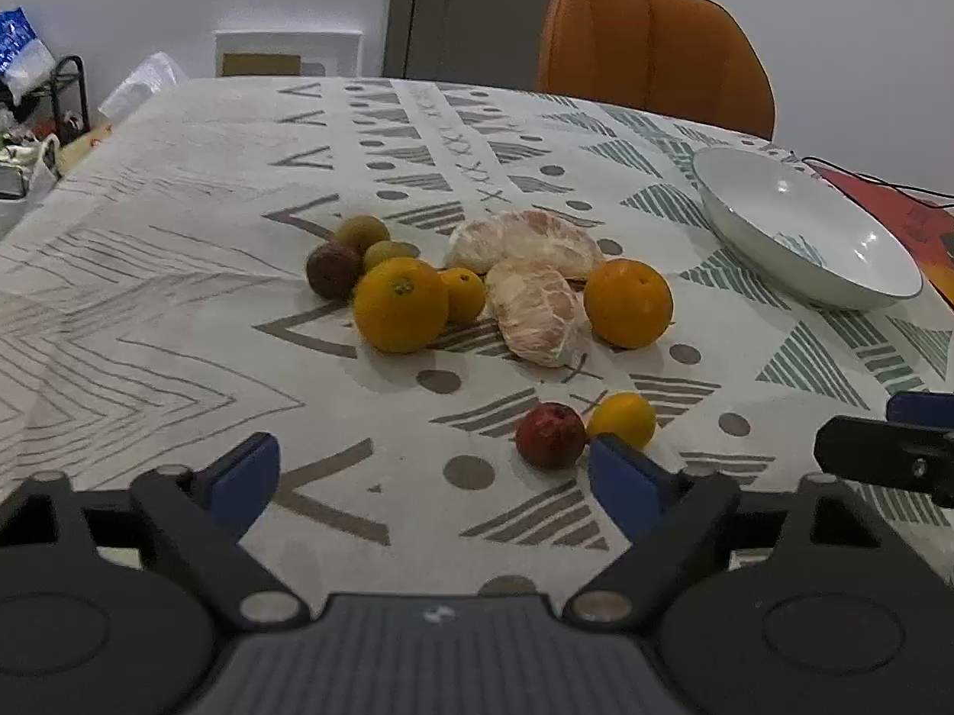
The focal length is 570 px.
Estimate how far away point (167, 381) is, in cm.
20.0
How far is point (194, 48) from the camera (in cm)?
152.5
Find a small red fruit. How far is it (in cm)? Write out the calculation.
Location: (551, 436)
Edges: (531, 465), (572, 409)
Size in pixels = √((572 - 531)² + (465 - 409)²) = 69 px
True size ≈ 2.5 cm
Distance = focal length · true size / size in pixels = 570 · 2.5 / 69 = 20.7 cm
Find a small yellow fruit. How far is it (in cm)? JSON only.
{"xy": [623, 415], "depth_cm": 20.1}
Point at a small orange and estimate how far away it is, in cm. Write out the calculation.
Location: (627, 297)
Edges: (629, 259), (629, 348)
Size in pixels = 348 - 259 = 89 px
True size ≈ 4.1 cm
Distance = focal length · true size / size in pixels = 570 · 4.1 / 89 = 26.3 cm
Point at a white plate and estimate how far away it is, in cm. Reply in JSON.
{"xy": [810, 236], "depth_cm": 39.7}
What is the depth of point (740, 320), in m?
0.289
